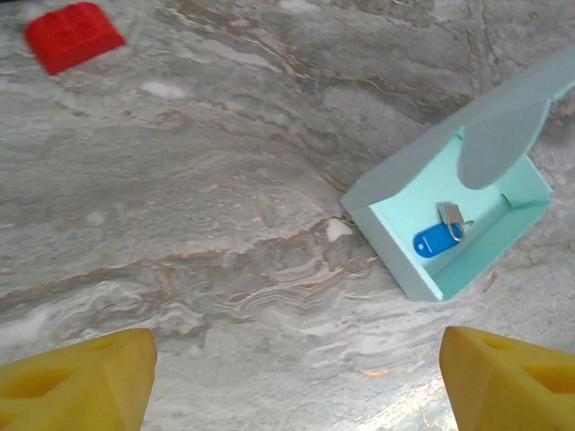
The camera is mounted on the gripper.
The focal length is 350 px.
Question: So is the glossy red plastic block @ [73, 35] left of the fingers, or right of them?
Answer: left

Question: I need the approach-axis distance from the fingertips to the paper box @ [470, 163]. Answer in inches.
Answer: 3.1

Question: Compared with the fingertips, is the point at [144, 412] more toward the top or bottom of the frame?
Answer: bottom

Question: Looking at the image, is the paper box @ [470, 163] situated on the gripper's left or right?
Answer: right

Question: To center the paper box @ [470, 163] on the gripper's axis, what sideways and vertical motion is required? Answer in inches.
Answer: right by 3.0 and up by 1.0

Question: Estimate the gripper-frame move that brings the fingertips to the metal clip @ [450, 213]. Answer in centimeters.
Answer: right by 13.7, down by 6.1 and forward by 21.6

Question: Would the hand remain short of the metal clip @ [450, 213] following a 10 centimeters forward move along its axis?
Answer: yes

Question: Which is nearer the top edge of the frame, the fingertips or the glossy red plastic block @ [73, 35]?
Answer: the glossy red plastic block @ [73, 35]

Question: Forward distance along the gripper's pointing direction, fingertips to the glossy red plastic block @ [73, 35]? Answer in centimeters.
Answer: 21.7

